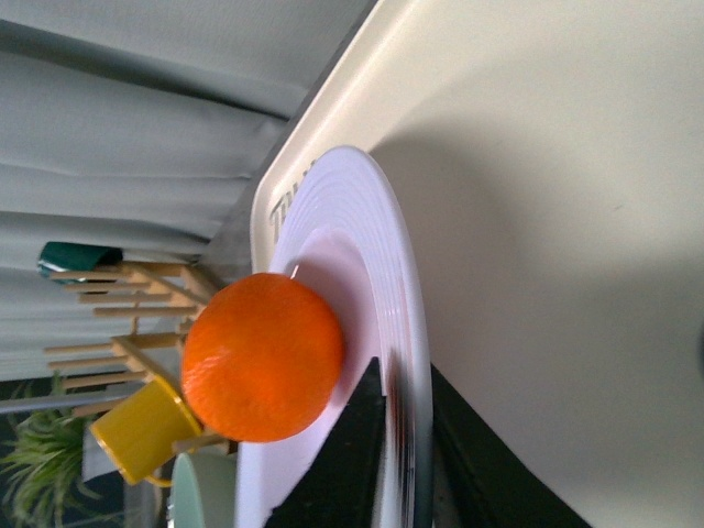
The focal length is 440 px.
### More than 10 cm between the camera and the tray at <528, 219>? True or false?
true

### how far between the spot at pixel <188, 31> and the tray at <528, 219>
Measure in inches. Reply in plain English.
A straight line from the spot at pixel <188, 31> to the tray at <528, 219> would be 7.8 in long.

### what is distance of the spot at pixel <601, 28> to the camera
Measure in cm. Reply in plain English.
The spot at pixel <601, 28> is at a depth of 11.3 cm.

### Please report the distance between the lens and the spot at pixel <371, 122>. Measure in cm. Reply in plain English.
The z-distance from the camera to the spot at pixel <371, 122> is 21.2 cm.

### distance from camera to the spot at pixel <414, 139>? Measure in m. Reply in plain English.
The z-distance from the camera to the spot at pixel <414, 139> is 0.181 m.

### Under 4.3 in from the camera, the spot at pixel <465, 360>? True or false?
false

